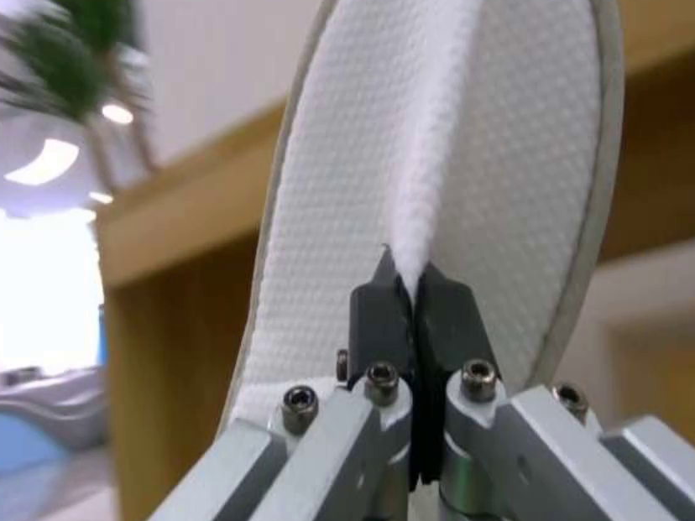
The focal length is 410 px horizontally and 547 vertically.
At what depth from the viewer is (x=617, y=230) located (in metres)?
0.636

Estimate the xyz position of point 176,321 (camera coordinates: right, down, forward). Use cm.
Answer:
(-28.8, 7.8, 70.2)

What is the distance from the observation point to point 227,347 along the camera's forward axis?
31.30 inches

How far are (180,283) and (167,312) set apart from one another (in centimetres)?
4.8

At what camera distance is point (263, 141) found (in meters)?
0.506

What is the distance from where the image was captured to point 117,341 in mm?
607

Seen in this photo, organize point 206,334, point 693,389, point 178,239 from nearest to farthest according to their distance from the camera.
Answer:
point 693,389 → point 178,239 → point 206,334

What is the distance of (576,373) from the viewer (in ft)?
3.007

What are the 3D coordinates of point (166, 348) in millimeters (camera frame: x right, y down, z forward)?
(-294, 108, 676)

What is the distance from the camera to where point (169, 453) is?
2.106ft

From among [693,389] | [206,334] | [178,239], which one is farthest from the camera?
[206,334]

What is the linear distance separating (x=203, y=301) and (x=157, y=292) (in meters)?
0.095

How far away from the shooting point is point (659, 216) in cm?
61.5

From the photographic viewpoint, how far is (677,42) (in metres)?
0.325

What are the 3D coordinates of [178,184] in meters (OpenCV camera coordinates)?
(-0.228, -0.077, 0.565)

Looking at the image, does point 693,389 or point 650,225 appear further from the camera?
point 650,225

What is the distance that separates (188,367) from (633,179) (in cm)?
76.7

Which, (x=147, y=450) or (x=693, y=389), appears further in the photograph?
(x=147, y=450)

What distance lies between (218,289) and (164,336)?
0.468 feet

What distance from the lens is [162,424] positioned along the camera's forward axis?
641mm

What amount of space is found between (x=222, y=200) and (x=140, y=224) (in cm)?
15.1
